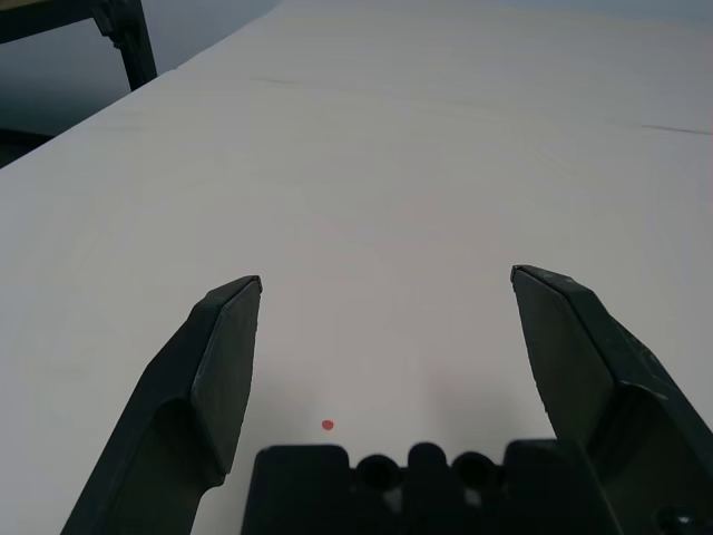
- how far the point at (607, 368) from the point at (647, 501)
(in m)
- About 0.022m.
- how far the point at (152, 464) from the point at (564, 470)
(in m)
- About 0.064m.
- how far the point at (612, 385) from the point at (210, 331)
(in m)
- About 0.078m.
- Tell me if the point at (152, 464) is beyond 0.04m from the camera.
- Yes.
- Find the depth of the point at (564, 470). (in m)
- About 0.061m.
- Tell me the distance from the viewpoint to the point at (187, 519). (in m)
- About 0.085m.
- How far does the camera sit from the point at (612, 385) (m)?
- About 0.078m.
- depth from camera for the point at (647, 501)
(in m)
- About 0.074m.
